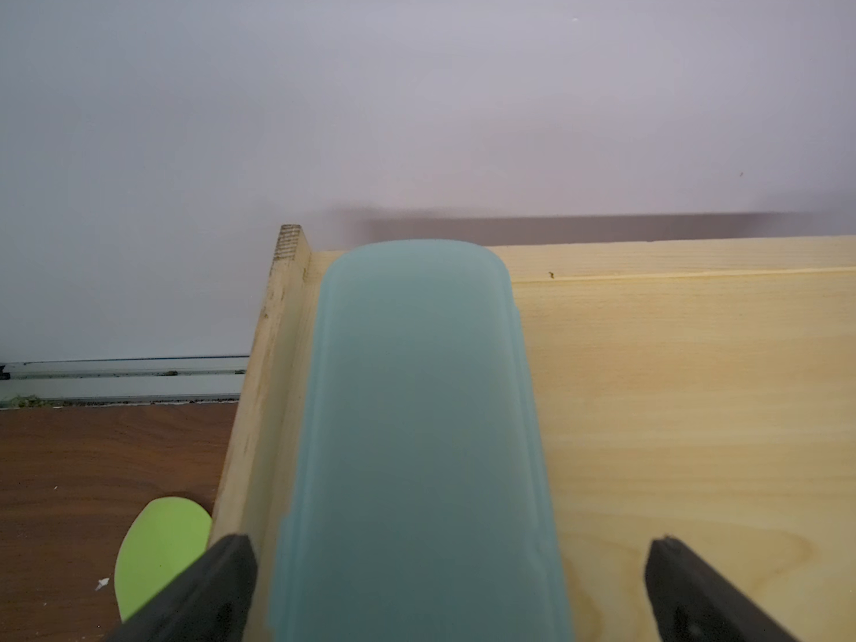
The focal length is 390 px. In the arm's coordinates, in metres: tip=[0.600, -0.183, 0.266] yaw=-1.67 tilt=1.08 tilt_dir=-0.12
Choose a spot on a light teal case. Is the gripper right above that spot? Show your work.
Light teal case: at (407, 575)
Spot straight below the gripper: (451, 542)
Gap right in the picture ≈ -0.010 m
Gap up in the picture ≈ -0.007 m
Picture right, in the arm's axes = (cos(yaw), sin(yaw)) = (cos(-1.67), sin(-1.67)) = (-0.099, -0.995)
Picture up, in the arm's axes = (-sin(yaw), cos(yaw)) = (0.995, -0.099)
Move = gap right × picture right + gap up × picture up = -0.010 × (-0.099, -0.995) + (-0.007) × (0.995, -0.099) = (-0.006, 0.011) m
Goal = tip + move = (0.600, -0.183) + (-0.006, 0.011) = (0.594, -0.172) m
Length of the move = √((-0.006)² + 0.011²) = 0.013 m
Lined up (within 0.02 m)? 0.013 < 0.02, so yes
